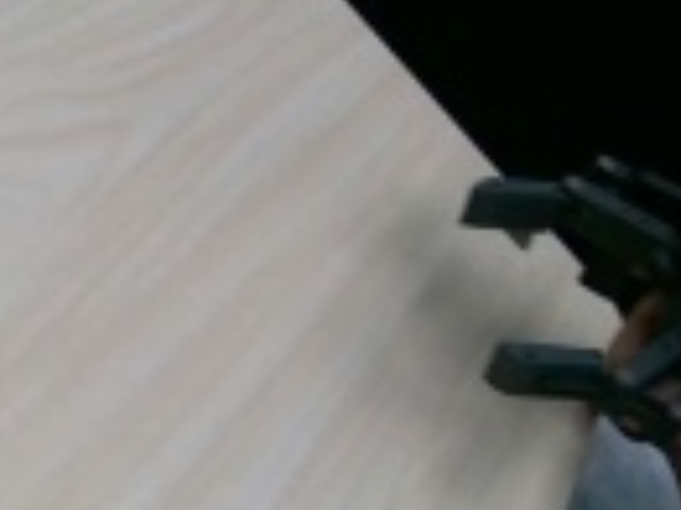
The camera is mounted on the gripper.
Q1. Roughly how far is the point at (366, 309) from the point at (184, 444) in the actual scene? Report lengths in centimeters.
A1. approx. 12.7 centimeters

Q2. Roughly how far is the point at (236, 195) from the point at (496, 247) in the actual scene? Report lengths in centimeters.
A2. approx. 16.6 centimeters

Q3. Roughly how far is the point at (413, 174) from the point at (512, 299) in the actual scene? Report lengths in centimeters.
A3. approx. 7.6 centimeters

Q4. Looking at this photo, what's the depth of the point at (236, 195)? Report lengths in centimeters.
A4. approx. 45.1 centimeters

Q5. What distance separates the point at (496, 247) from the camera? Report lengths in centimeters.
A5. approx. 56.6 centimeters

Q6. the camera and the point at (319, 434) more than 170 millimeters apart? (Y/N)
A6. Y

